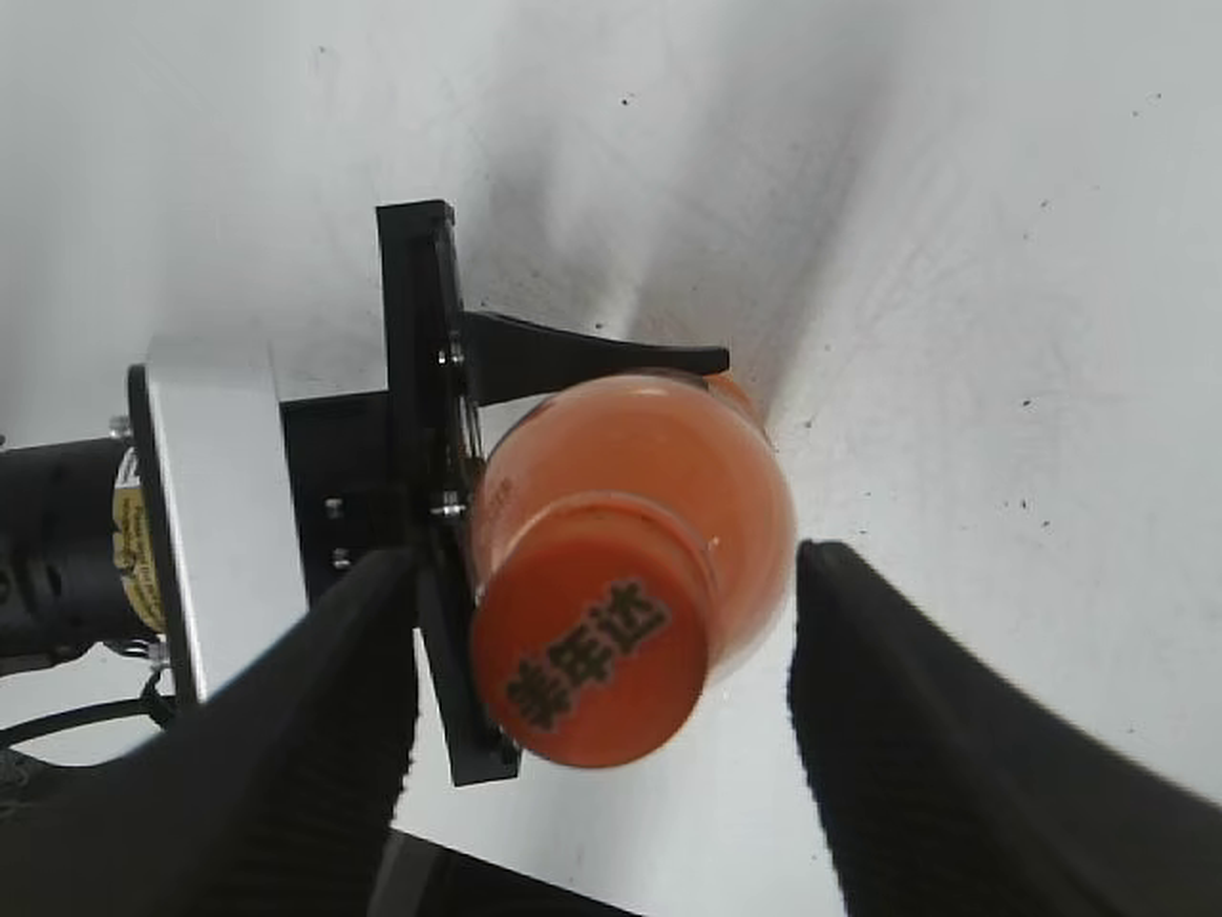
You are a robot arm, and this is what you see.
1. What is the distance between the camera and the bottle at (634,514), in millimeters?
around 123 millimeters
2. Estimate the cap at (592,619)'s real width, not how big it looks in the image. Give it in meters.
around 0.028 meters
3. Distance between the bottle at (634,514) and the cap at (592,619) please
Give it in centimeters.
around 1.7 centimeters
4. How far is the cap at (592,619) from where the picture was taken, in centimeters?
around 11.1 centimeters
